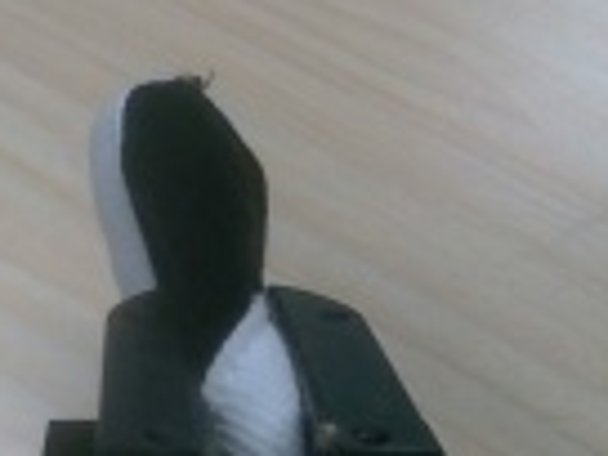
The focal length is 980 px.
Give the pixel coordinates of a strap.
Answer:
(198, 207)

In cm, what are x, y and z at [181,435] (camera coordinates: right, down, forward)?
(-1.0, 1.8, 8.1)

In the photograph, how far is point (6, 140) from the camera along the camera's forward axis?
0.183m

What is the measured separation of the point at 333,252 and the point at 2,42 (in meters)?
0.083

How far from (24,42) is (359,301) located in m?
0.089

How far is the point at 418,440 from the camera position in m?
0.082

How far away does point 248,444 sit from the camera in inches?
3.45

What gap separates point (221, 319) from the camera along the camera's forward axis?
104 millimetres

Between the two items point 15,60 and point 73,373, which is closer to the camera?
point 73,373

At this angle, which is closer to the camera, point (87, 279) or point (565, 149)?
point (87, 279)

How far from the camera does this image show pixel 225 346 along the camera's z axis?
98mm

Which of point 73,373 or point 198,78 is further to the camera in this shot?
point 198,78

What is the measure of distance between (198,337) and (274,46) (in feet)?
0.385

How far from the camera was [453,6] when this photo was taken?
217mm

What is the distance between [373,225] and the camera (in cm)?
18.0

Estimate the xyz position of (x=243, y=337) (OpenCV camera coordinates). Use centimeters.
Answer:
(-0.6, 1.1, 9.9)

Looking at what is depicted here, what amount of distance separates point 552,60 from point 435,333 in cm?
7.1

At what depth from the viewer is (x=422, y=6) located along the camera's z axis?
21.6 cm
